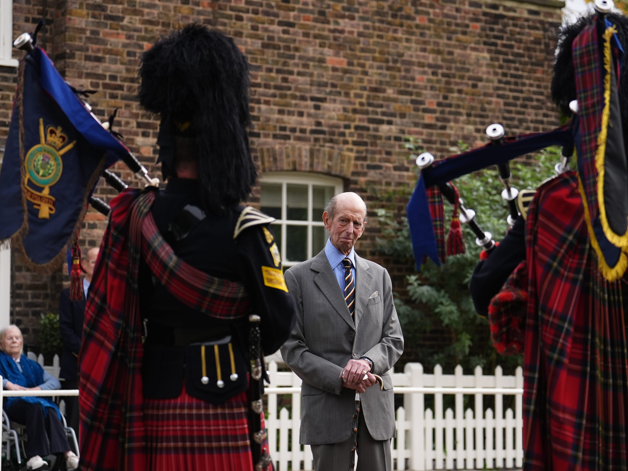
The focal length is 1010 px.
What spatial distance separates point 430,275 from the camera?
450 inches

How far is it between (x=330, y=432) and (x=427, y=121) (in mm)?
7860

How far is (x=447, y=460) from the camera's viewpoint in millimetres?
10206

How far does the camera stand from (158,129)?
9.34 metres

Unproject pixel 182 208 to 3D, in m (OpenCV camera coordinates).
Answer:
(-0.47, -0.10, 3.62)

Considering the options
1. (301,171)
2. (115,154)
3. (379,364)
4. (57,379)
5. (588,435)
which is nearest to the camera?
(588,435)

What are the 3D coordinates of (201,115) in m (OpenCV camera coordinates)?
(-0.40, -0.43, 3.63)

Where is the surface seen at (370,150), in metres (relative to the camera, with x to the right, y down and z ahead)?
(0.67, -1.01, 11.94)

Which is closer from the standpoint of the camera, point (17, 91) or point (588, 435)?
point (588, 435)

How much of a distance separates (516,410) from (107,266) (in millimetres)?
7601

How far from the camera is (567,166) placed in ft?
12.3

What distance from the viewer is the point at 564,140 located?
148 inches

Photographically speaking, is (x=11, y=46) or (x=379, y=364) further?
(x=11, y=46)

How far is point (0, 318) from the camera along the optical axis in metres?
10.3

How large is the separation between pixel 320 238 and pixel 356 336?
21.9ft

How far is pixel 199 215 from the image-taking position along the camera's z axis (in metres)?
3.59

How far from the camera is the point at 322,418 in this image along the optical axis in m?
4.98

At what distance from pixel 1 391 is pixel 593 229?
16.6ft

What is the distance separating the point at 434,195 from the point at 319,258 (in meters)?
1.17

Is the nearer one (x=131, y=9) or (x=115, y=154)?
(x=115, y=154)

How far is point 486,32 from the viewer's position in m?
12.7

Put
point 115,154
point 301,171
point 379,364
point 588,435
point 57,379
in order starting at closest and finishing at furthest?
point 588,435
point 115,154
point 379,364
point 57,379
point 301,171

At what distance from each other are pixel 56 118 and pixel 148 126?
686cm
